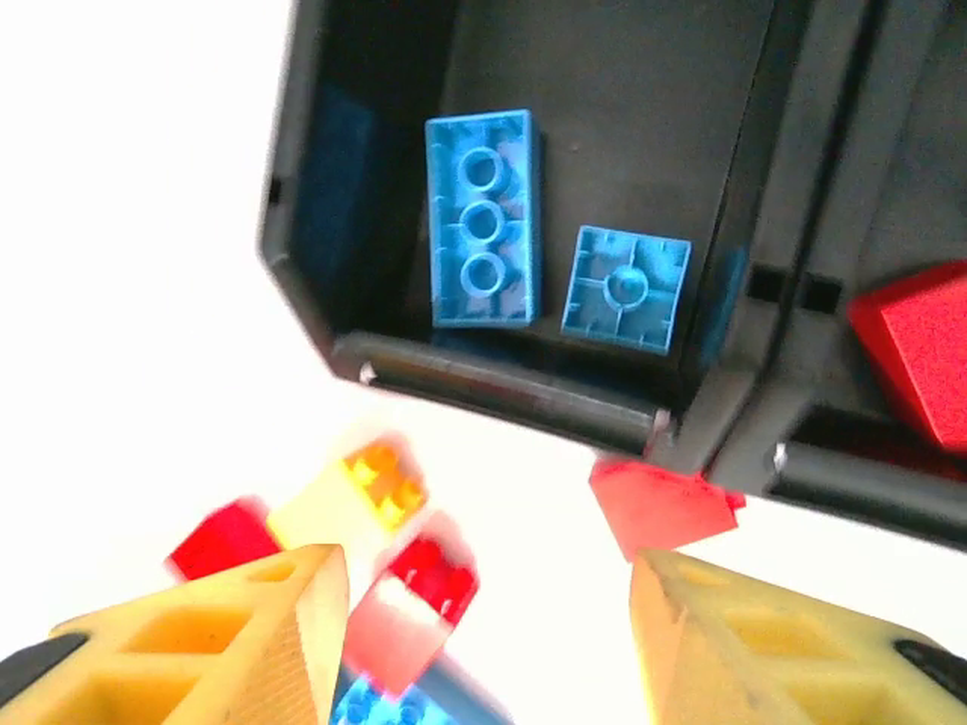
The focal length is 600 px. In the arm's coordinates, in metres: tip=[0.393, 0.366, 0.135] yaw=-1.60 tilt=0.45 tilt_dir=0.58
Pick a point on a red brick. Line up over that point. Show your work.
Red brick: pixel (664, 506)
Going straight down, the gripper lands at: (565, 447)
Offset right in the picture ≈ 0.030 m
Offset up in the picture ≈ -0.021 m
Picture right, in the arm's axes = (cos(yaw), sin(yaw)) = (cos(-1.60), sin(-1.60)) = (-0.029, -1.000)
Picture up, in the arm's axes = (-sin(yaw), cos(yaw)) = (1.000, -0.029)
Move = offset right * picture right + offset up * picture up = 0.030 * (-0.029, -1.000) + (-0.021) * (1.000, -0.029) = (-0.022, -0.029) m
New position = tip + move = (0.393, 0.366) + (-0.022, -0.029) = (0.371, 0.337) m
Length of the move = sqrt((-0.022)^2 + (-0.029)^2) = 0.036 m
Lined up before the move (within 0.02 m)? 0.036 >= 0.02, so no
